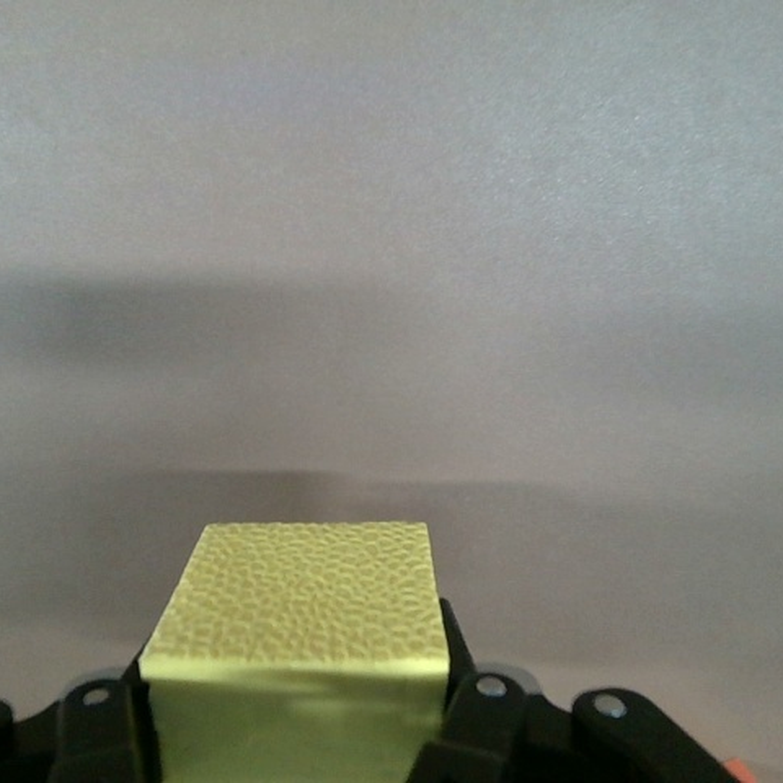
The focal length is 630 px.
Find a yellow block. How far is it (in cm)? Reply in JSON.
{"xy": [292, 661], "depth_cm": 11.3}
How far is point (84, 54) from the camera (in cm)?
20.2
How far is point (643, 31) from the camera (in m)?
0.195
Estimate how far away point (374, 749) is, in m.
0.116
